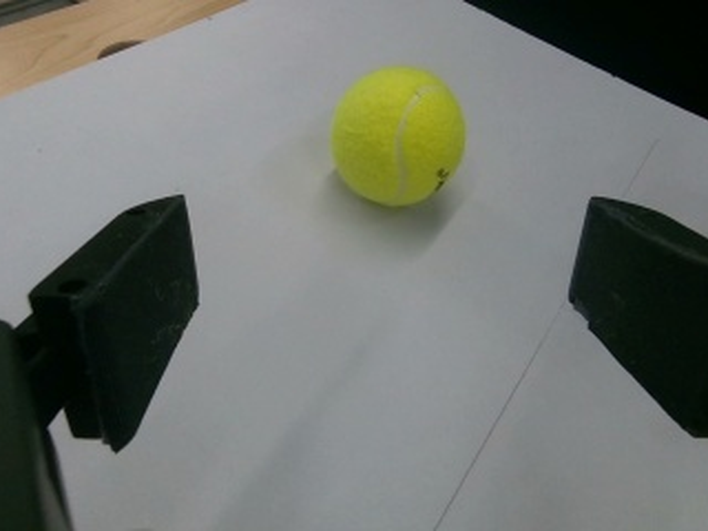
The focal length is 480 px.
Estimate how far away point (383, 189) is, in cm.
22.6
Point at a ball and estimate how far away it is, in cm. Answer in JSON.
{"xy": [397, 136], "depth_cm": 21.1}
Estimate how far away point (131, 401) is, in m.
0.078
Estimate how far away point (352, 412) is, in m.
0.186
